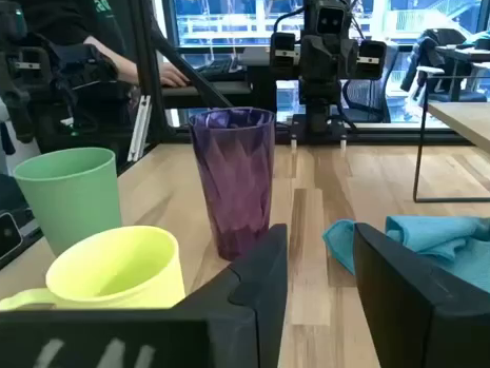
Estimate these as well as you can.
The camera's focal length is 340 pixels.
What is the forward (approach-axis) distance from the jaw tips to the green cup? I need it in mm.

193 millimetres

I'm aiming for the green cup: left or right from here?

left

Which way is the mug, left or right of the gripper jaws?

left

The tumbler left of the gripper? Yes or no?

yes

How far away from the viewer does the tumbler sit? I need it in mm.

346 millimetres

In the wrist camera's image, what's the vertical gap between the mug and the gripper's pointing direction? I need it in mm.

down by 118 millimetres

